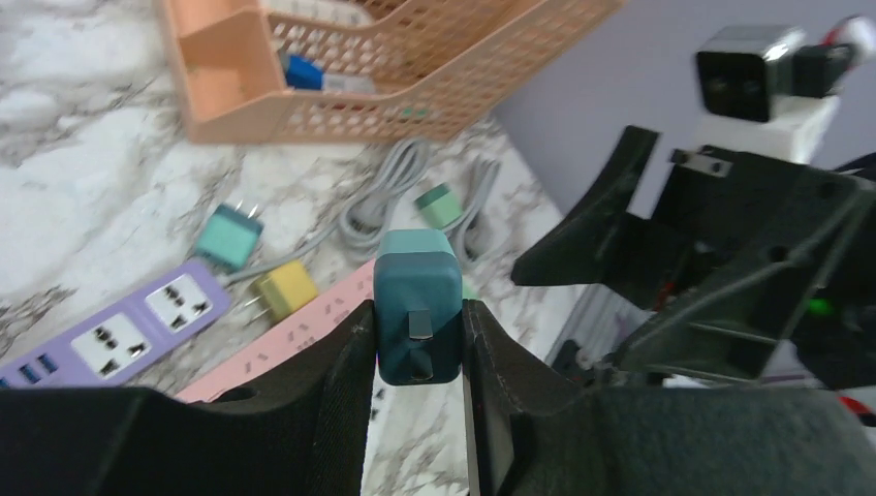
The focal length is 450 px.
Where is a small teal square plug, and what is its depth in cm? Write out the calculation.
Position in the image: (232, 229)
Edges: (216, 262), (241, 214)
Span in pixels = sqrt((241 - 216)^2 + (262 - 214)^2) = 54 px
Real span ≈ 4.6 cm
Depth = focal length * real span / span in pixels = 450 * 4.6 / 54 = 38.3 cm
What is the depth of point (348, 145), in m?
0.51
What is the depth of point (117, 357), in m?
0.30
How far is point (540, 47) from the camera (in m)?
0.44
